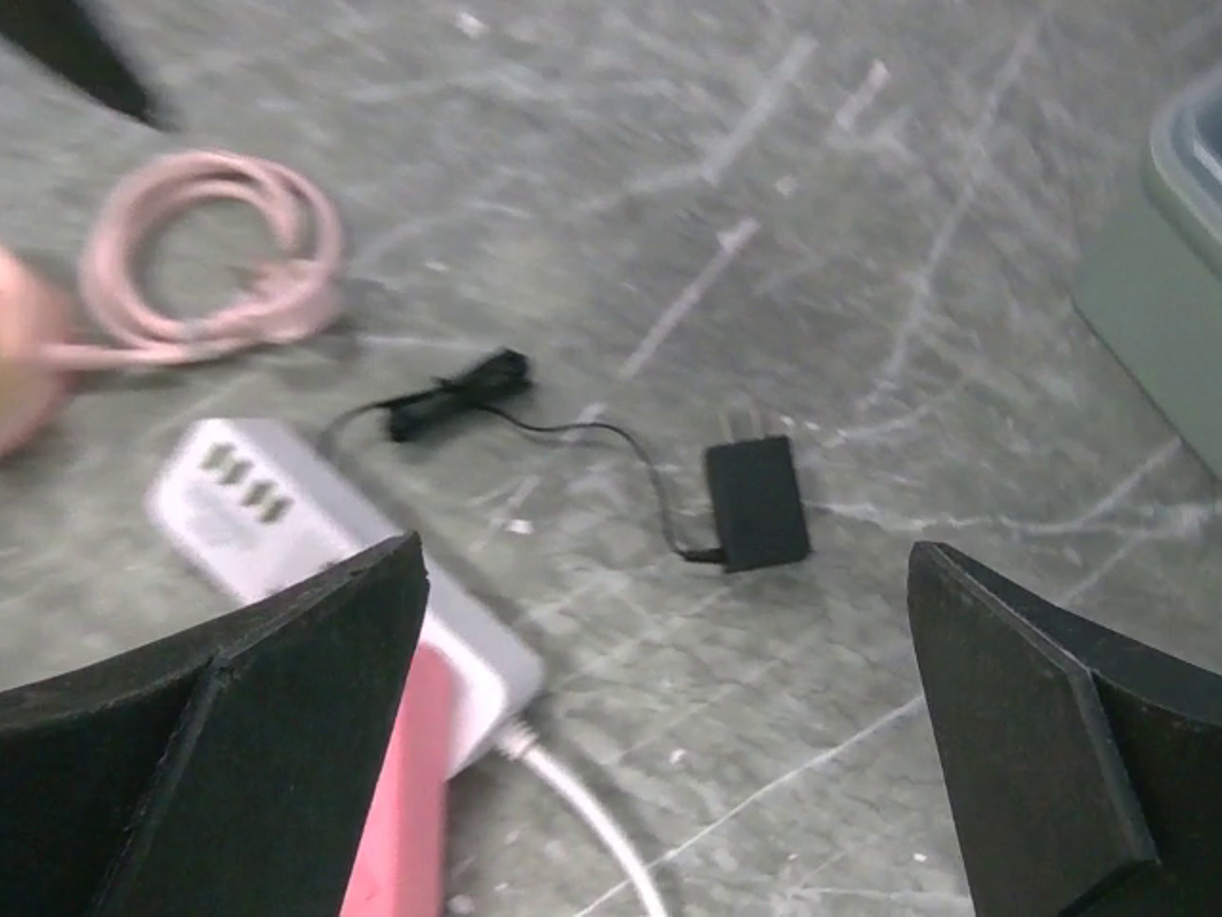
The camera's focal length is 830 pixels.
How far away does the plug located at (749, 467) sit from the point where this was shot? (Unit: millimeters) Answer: The camera is 328 mm from the plug located at (749, 467).
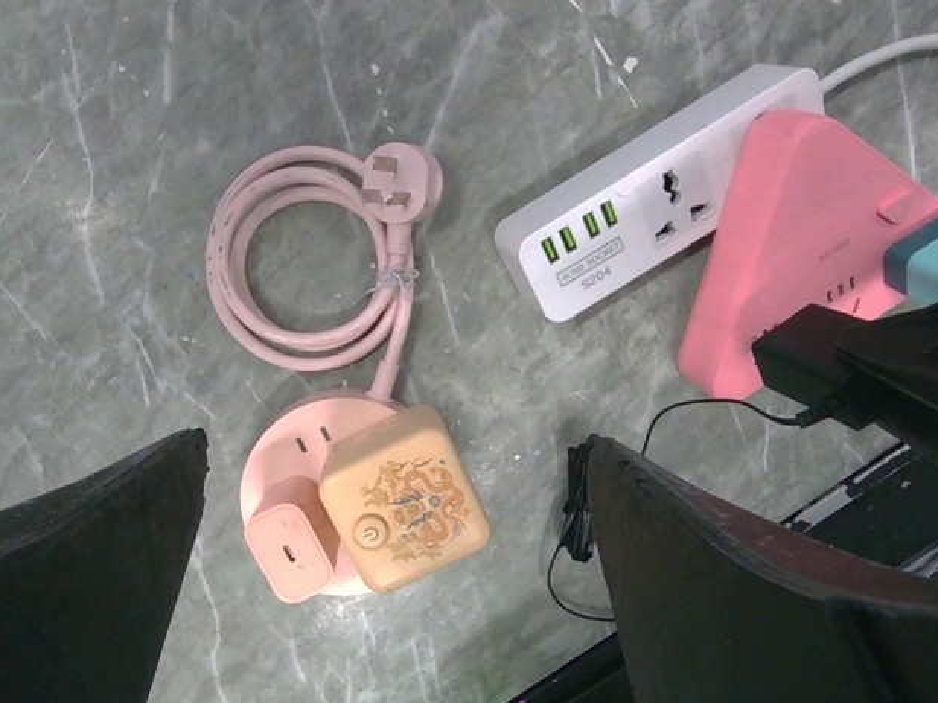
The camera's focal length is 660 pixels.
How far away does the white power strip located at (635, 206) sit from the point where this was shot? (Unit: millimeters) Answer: The camera is 298 mm from the white power strip located at (635, 206).
